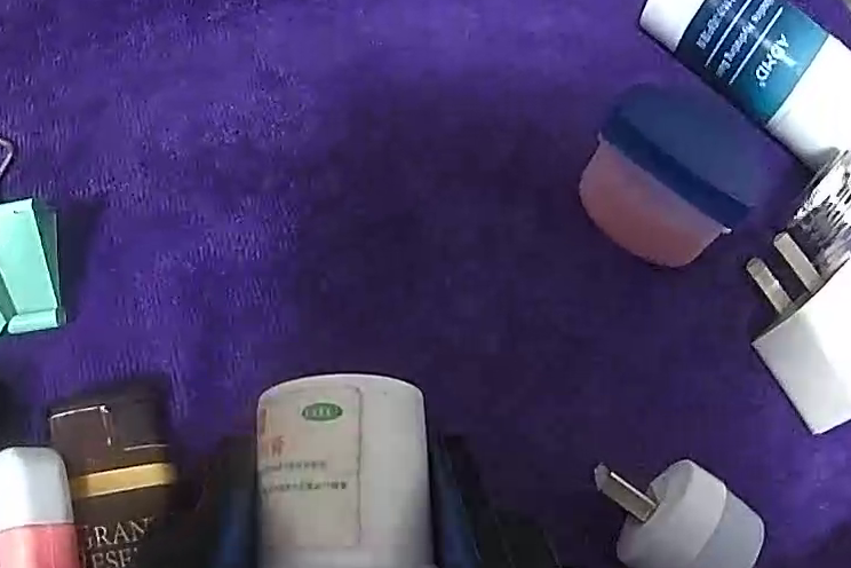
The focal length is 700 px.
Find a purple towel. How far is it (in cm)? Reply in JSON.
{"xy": [305, 124], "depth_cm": 16.4}
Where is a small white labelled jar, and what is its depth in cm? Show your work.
Location: (343, 444)
Opposite edges: (257, 479), (428, 479)
Size in pixels = 428 - 257 = 171 px
True size ~ 2.6 cm
Distance = focal length * true size / size in pixels = 700 * 2.6 / 171 = 10.6 cm
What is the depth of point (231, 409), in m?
0.132
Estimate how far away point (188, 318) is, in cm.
13.9
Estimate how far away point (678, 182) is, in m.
0.130
